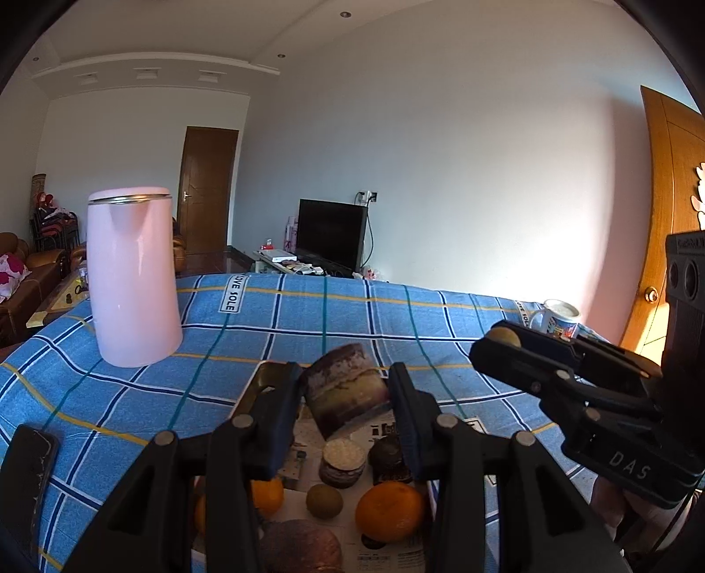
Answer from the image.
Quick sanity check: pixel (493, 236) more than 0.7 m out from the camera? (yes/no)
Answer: yes
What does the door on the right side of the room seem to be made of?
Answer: Wood
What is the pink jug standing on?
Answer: A blue plaid tablecloth
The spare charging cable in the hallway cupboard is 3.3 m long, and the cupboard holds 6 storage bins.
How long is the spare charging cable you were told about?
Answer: 3.3 m
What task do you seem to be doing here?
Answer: Picking up or placing a piece of cut produce at a tray of fruit.
